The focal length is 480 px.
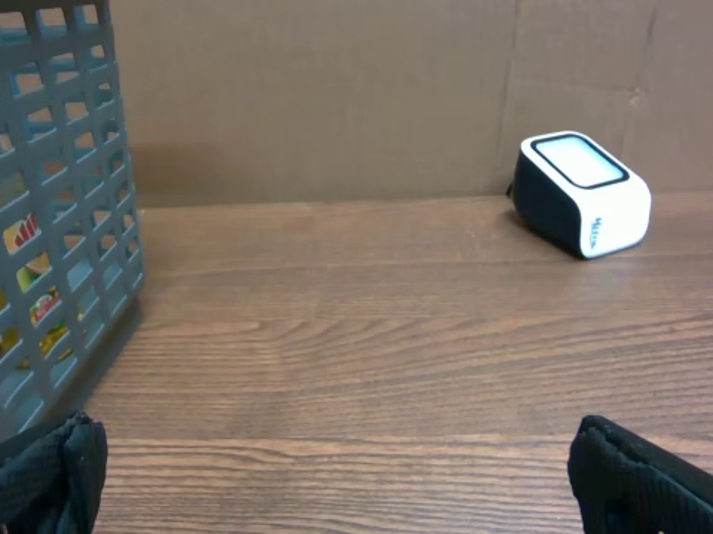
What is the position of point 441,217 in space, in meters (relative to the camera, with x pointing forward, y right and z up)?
(0.574, 0.099, 0.058)

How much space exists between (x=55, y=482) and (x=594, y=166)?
0.523 metres

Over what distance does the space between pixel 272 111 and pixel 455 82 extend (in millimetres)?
219

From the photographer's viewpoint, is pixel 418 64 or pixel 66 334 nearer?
pixel 66 334

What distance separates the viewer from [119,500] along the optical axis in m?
0.264

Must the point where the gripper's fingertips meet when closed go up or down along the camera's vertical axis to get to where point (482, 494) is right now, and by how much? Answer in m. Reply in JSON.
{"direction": "down", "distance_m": 0.091}

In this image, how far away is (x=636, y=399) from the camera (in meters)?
0.325

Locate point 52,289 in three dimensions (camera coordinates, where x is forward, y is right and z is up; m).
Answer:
(0.276, -0.181, -0.014)

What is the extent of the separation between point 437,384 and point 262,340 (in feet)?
0.467

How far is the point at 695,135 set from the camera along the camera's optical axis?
0.590 m

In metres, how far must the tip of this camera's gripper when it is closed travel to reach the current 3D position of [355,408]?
0.236

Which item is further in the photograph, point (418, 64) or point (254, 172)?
point (254, 172)

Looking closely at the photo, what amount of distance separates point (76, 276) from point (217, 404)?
0.126 metres

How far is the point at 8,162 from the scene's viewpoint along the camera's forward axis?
222 mm

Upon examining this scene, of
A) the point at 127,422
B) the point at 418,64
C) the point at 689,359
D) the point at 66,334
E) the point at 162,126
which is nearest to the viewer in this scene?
the point at 66,334

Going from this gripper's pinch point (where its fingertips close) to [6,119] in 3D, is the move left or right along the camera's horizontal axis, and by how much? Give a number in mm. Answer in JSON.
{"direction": "left", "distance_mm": 162}

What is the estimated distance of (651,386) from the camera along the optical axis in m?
0.335

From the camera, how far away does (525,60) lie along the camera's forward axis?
0.551 metres

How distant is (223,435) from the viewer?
0.304m

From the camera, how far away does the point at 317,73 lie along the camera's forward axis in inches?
22.14

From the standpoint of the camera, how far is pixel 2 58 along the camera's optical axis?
0.715ft

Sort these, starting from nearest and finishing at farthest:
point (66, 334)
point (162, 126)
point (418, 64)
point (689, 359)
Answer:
1. point (66, 334)
2. point (689, 359)
3. point (418, 64)
4. point (162, 126)

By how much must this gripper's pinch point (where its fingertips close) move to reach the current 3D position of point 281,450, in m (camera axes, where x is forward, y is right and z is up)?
(0.199, -0.040, -0.079)

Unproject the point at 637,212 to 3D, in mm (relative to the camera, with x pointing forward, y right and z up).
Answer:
(478, 270, 52)

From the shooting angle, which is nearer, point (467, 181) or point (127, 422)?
point (127, 422)

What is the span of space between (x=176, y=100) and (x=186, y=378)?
1.256 feet

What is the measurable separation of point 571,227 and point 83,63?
1.397 feet
